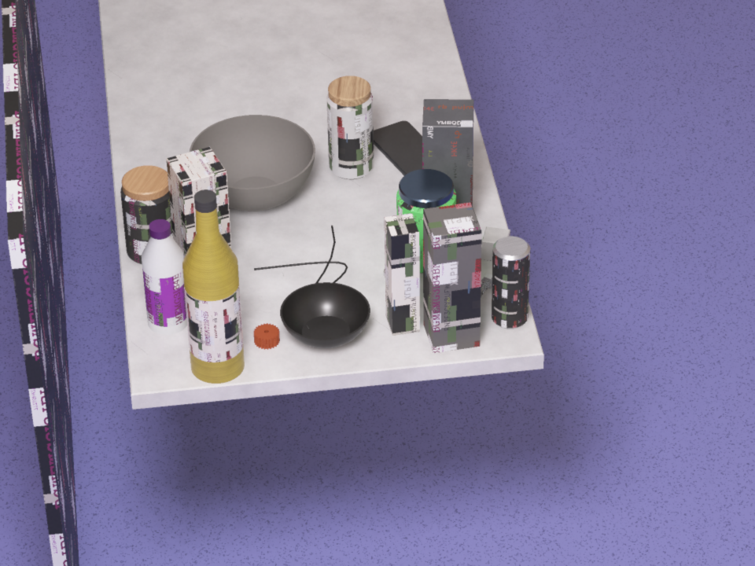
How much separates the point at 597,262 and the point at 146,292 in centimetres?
139.5

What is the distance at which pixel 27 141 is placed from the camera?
3.674 metres

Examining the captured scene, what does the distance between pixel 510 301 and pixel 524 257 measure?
77mm

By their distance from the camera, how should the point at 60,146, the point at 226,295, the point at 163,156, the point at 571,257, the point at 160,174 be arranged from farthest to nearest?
the point at 60,146 → the point at 571,257 → the point at 163,156 → the point at 160,174 → the point at 226,295

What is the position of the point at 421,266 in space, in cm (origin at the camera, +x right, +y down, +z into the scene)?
(6.4, -2.5, 363.5)

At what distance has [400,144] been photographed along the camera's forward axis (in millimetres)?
3888

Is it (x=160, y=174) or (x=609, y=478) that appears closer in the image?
(x=160, y=174)

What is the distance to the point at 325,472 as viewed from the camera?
13.982ft

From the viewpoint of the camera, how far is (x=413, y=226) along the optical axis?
11.292 ft

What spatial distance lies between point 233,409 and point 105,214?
637 mm

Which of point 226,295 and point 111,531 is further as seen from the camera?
point 111,531

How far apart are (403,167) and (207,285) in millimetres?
587

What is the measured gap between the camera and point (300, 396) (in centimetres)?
441.4

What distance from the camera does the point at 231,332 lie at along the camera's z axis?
11.220ft

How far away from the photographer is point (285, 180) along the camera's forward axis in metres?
3.819

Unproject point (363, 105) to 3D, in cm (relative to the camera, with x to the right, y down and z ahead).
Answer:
(-2.1, -26.9, 375.0)

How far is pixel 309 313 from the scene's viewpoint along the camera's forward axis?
3.568 m
